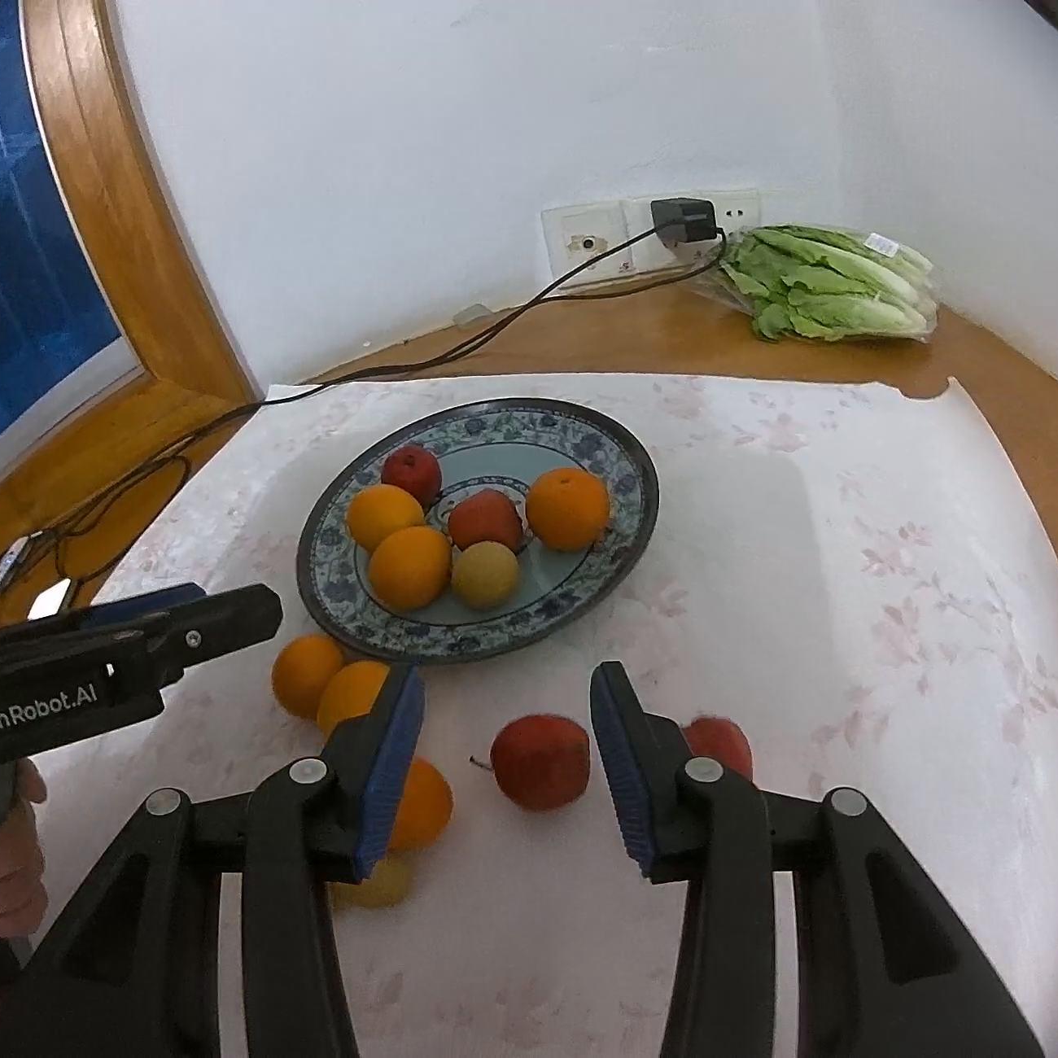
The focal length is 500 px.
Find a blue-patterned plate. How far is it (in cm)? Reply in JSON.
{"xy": [501, 446], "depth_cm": 28.1}
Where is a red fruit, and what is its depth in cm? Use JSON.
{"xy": [538, 754], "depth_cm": 13.6}
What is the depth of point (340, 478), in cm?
27.2
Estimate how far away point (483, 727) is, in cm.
17.3
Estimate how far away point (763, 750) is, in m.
0.142
